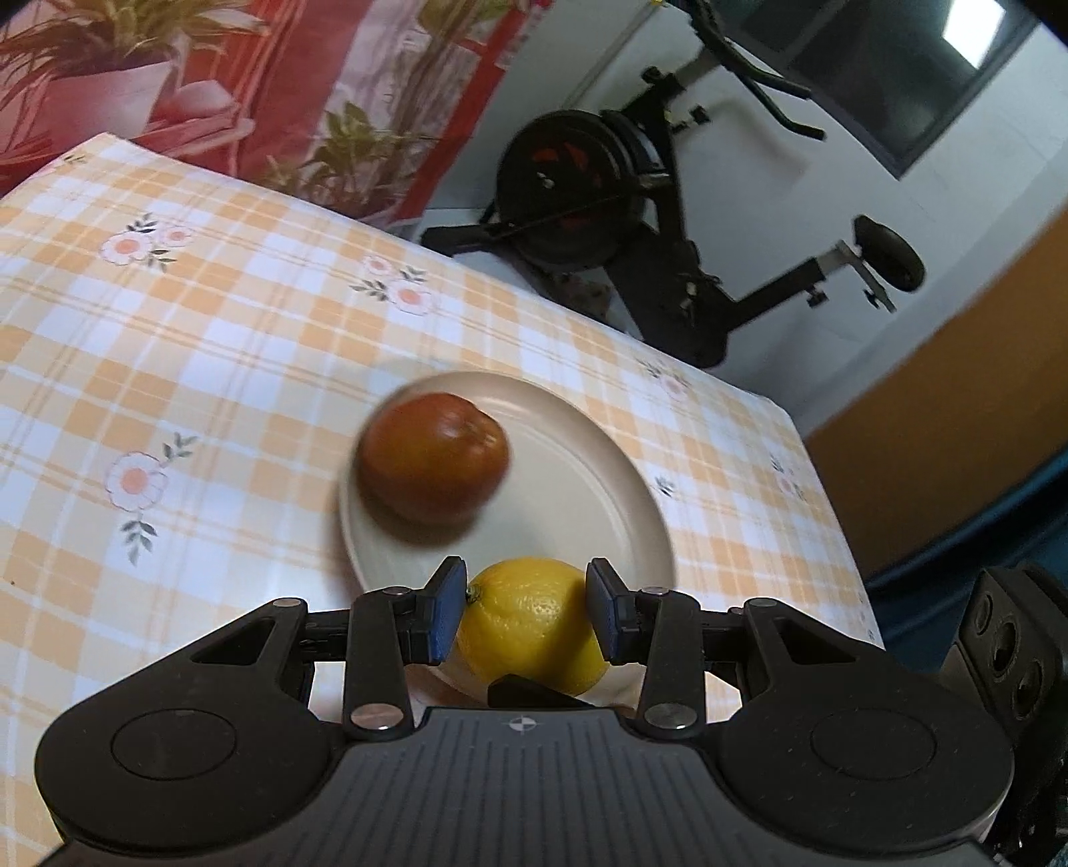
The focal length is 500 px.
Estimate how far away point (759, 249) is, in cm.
122.1
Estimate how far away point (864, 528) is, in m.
0.78
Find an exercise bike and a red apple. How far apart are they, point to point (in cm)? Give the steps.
Exercise bike: pixel (601, 221), depth ≈ 119.9 cm
Red apple: pixel (434, 467), depth ≈ 20.8 cm
Difference in the image plane ≈ 65.9 cm
Depth difference = 119.9 − 20.8 = 99.1 cm
Distance = √(difference in the image plane² + depth difference²) = √(65.9² + 99.1²) = 119.0 cm
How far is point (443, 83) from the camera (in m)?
0.65
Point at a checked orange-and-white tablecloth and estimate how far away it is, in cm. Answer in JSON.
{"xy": [199, 373], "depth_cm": 22.2}
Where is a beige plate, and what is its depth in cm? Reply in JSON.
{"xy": [588, 481], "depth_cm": 31.9}
